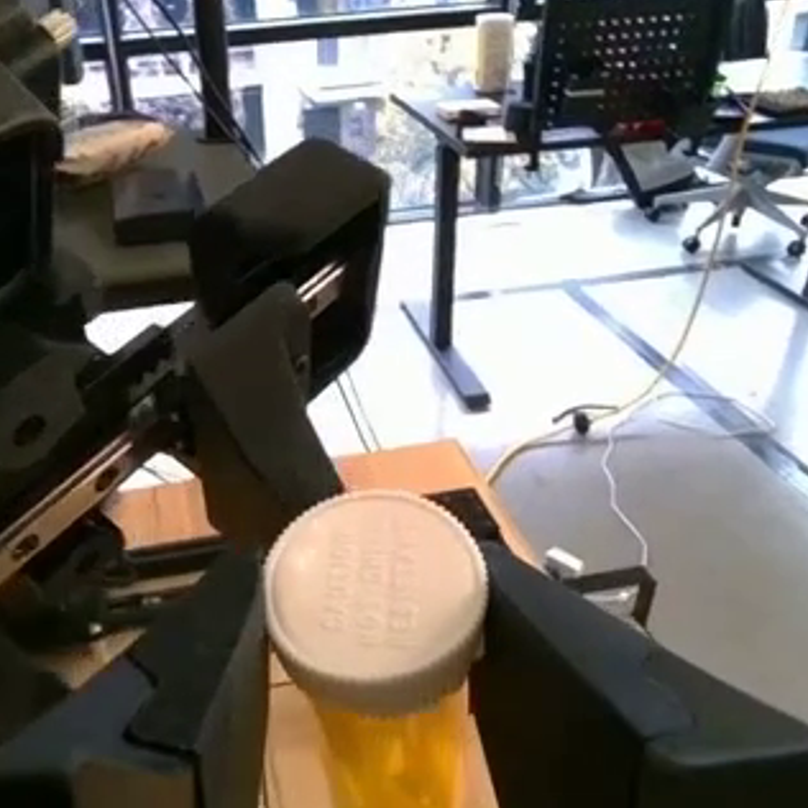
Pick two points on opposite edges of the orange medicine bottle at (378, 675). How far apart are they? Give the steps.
Physical span ≈ 1.9 cm
Opposite edges: (290, 675), (466, 675)
Span in pixels = 466 - 290 = 176 px
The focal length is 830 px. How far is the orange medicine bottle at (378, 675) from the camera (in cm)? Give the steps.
Distance = focal length * physical span / span in pixels = 830 * 1.9 / 176 = 9.0 cm
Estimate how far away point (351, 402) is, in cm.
255.4
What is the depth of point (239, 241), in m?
0.177
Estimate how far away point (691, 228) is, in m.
3.553
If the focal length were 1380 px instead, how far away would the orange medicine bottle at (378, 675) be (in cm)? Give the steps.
Distance = focal length * physical span / span in pixels = 1380 * 1.9 / 176 = 14.9 cm
